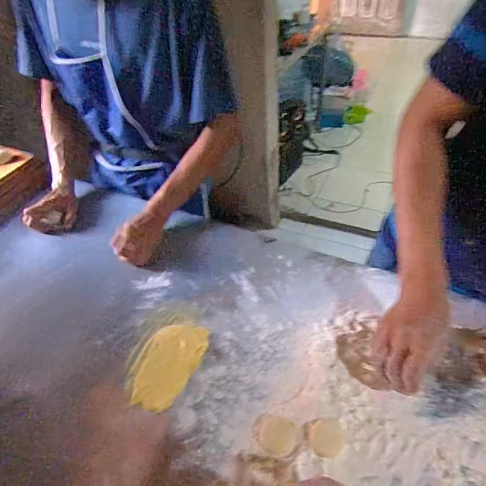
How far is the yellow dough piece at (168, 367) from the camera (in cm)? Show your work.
Edges: (193, 323), (138, 406)
Real span ≈ 15.9 cm
Span in the image = √((193 − 138)² + (406 − 323)²) = 100 px
Focal length ≈ 380 px
Distance from the camera = focal length × real span / span in the image = 380 × 15.9 / 100 = 60.4 cm
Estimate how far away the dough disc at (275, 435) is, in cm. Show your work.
Edges: (277, 415), (277, 457)
Real span ≈ 5.7 cm
Span in the image = 457 − 415 = 42 px
Distance from the camera = focal length × real span / span in the image = 380 × 5.7 / 42 = 51.6 cm
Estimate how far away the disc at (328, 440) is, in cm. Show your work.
Edges: (326, 418), (326, 458)
Real span ≈ 5.4 cm
Span in the image = 458 − 418 = 40 px
Distance from the camera = focal length × real span / span in the image = 380 × 5.4 / 40 = 51.3 cm
